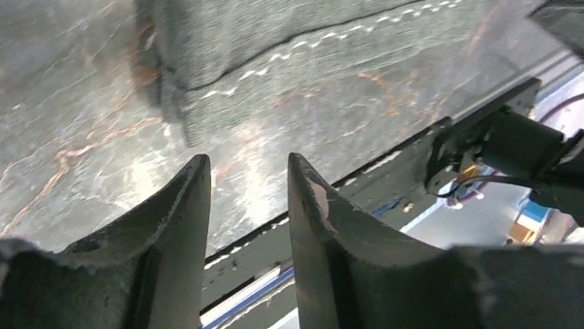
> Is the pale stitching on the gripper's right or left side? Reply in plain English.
From the hand's current position, the pale stitching is to the right.
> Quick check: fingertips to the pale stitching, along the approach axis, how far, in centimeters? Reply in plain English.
Projected onto the approach axis, the distance from the fingertips to the pale stitching comes to 14.8 centimetres.
